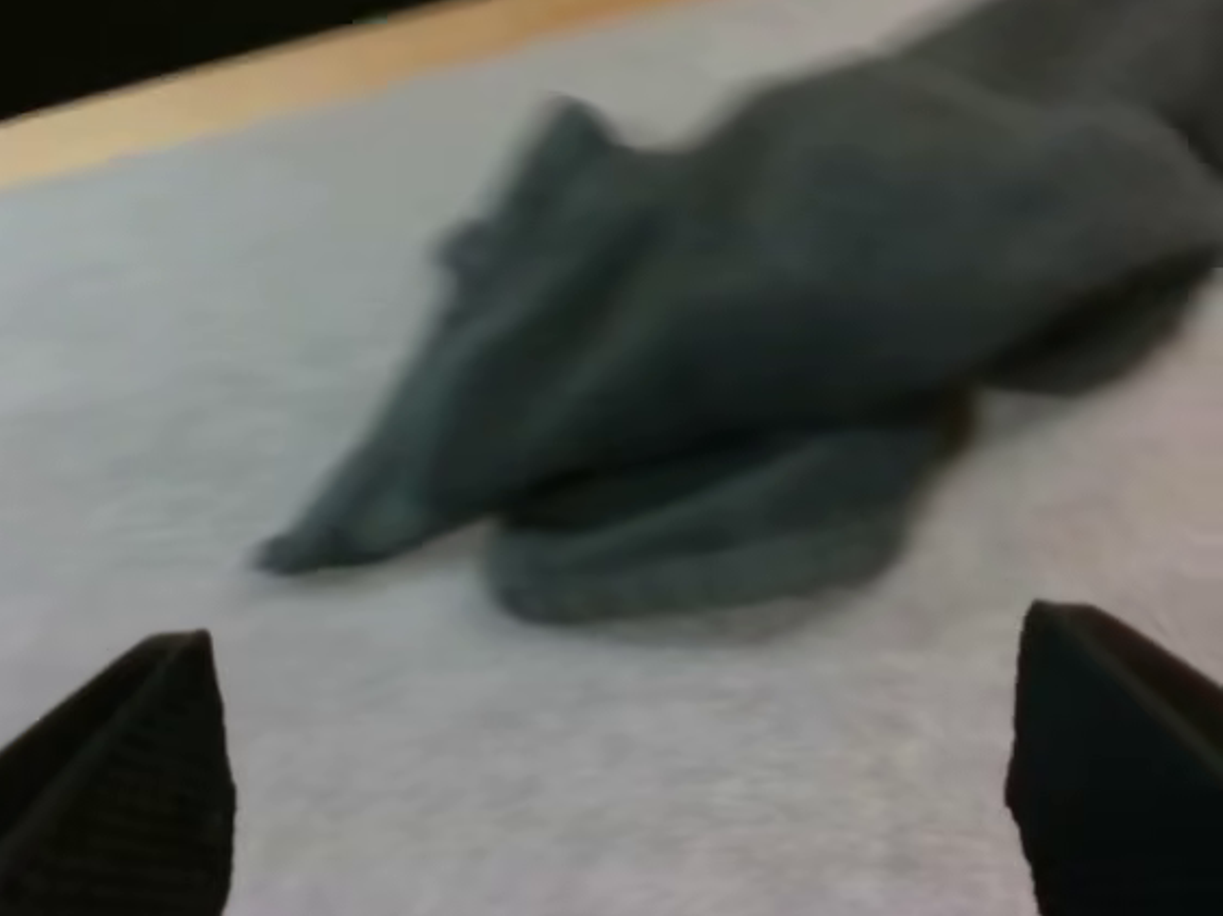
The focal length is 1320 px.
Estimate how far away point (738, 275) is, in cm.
35.9
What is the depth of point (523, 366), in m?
0.395
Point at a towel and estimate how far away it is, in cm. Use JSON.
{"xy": [810, 366], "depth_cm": 35.4}
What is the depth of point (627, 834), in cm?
36.4
